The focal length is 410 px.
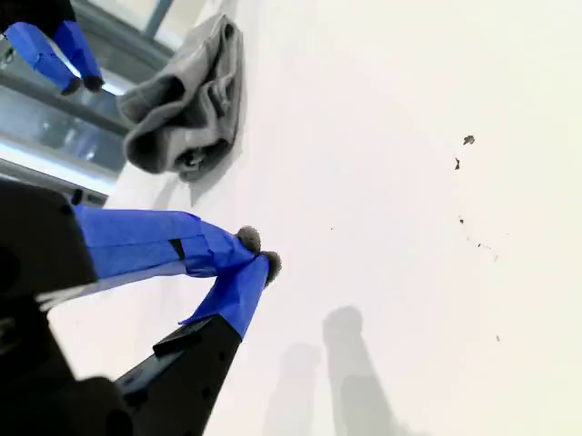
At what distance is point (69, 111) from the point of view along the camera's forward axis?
1.891m

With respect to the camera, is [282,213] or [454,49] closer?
[454,49]

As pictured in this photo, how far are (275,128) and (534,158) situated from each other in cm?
15.8

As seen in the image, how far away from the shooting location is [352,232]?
0.529 feet

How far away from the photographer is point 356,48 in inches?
8.03

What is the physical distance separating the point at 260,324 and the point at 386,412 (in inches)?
3.12

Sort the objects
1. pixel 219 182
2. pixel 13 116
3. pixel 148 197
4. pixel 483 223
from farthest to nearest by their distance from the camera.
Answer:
pixel 13 116 > pixel 148 197 > pixel 219 182 > pixel 483 223

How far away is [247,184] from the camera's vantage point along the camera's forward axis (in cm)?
25.1

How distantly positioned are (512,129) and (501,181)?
16mm

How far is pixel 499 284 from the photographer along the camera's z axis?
4.33 inches

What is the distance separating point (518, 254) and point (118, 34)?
215.8 centimetres

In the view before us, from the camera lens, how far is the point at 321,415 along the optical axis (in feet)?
0.478

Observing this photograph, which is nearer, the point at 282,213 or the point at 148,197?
the point at 282,213

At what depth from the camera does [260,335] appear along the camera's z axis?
188 millimetres

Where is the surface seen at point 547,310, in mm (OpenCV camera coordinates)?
(61, 22, 99)

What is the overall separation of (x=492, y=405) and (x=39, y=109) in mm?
2158

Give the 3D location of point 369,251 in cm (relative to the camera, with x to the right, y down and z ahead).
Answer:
(2.8, 1.2, 15.1)

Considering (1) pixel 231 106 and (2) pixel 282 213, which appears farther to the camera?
(1) pixel 231 106

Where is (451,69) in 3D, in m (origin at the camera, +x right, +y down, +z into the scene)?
(0.056, -0.052, 0.146)

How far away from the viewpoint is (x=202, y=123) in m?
0.300

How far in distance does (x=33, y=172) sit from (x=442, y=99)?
1.963 m

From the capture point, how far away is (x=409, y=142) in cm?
15.1

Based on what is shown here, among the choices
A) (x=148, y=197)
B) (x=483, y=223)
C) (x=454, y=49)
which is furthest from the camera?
(x=148, y=197)
